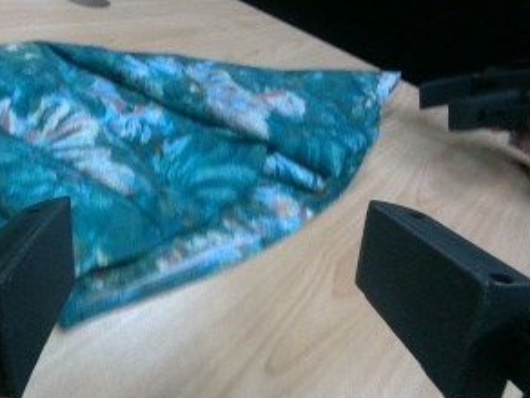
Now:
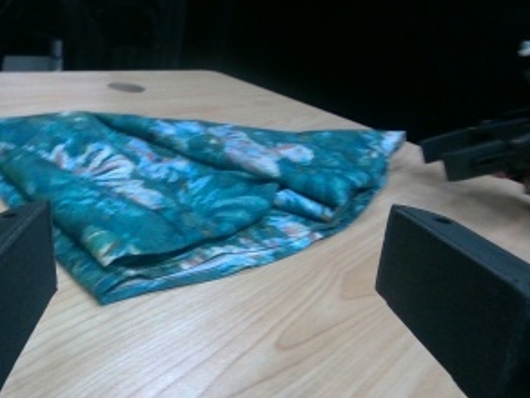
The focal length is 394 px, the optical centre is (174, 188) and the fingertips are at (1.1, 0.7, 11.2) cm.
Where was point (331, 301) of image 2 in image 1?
[323, 302]
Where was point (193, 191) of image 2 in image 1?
[169, 157]
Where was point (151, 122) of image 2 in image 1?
[119, 58]
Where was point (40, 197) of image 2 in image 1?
out of view
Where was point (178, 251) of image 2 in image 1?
[154, 247]
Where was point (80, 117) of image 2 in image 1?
[32, 52]
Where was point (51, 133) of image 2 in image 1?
out of view
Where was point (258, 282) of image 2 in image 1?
[245, 282]
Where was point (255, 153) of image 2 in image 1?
[241, 106]
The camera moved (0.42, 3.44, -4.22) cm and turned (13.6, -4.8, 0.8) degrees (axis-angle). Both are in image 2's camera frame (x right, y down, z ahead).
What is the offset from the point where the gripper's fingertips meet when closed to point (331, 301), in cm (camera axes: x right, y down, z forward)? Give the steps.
Same point in image 1: (323, 302)
Lens distortion: small
Without the rotation = (323, 302) rotated by (-13.6, 4.8, -0.8) degrees = (384, 417)
Disparity in y = 417 - 301 = 116 px
Pixels from centre = 417 - 188 = 229 px
Depth = (focal length * move down - pixels from centre * move ahead) / disparity = (394 * 3.44 - 229 * (-4.22)) / 116 = (1355.36 - (-966.38)) / 116 = 2321.74 / 116 = 20.0 cm
Right of the camera = (x - centre x) * depth / focal length = (331 - 174) * 20.0 / 394 = 8.0 cm
Down from the camera = (y - centre y) * depth / focal length = (301 - 188) * 20.0 / 394 = 5.7 cm
From the fingertips = (right, down, depth) - fingertips = (8.0, 5.7, 20.0) - (1.1, 0.7, 11.2) = (6.9, 5.0, 8.8) cm
Between the fingers? no
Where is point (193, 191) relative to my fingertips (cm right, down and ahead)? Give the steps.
Same point in image 1: (169, 157)
Lens distortion: small
Without the rotation = (169, 157) rotated by (-13.6, 4.8, -0.8) degrees = (203, 251)
Disparity in y = 251 - 191 = 60 px
Pixels from centre = 251 - 188 = 63 px
Depth = (focal length * move down - pixels from centre * move ahead) / disparity = (394 * 3.44 - 63 * (-4.22)) / 60 = (1355.36 - (-265.86)) / 60 = 1621.22 / 60 = 27.0 cm
Right of the camera = (x - centre x) * depth / focal length = (193 - 174) * 27.0 / 394 = 1.3 cm
Down from the camera = (y - centre y) * depth / focal length = (191 - 188) * 27.0 / 394 = 0.2 cm
From the fingertips = (right, down, depth) - fingertips = (1.3, 0.2, 27.0) - (1.1, 0.7, 11.2) = (0.2, -0.5, 15.8) cm
Between the fingers? no
